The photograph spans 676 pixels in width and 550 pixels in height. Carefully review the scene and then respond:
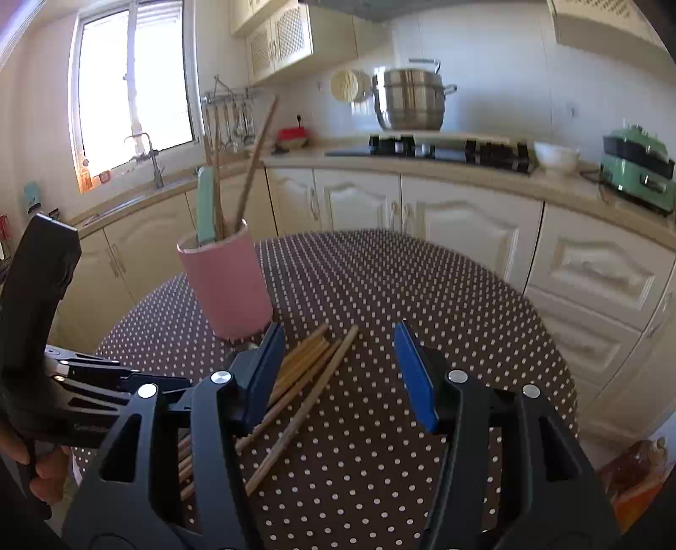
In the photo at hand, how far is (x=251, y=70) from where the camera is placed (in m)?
1.412

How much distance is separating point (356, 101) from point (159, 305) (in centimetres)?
146.5

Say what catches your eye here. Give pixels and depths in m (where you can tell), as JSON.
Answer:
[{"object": "cup", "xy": [228, 283], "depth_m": 0.233}, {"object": "window", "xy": [140, 101]}, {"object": "steel pot", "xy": [410, 101], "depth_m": 0.783}, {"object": "orange packet", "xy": [634, 486]}]

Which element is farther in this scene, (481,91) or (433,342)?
(481,91)

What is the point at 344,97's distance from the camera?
4.388ft

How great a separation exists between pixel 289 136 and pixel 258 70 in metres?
0.547

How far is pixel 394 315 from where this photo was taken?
26.7cm

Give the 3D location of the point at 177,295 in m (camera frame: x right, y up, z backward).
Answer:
(-0.250, -0.054, -0.344)

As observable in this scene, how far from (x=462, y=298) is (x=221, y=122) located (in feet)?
5.933

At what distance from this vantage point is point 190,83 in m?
1.256

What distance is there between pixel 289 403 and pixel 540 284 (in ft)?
2.068

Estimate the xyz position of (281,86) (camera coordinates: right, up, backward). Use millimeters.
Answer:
(-445, 1328, -1640)

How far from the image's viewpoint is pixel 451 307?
26.3cm

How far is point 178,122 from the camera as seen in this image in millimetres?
1343

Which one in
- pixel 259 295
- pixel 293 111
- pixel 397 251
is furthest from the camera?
pixel 293 111

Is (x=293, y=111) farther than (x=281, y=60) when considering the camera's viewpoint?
Yes

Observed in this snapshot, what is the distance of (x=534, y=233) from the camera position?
47.9 centimetres

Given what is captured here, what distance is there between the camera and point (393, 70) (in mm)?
750
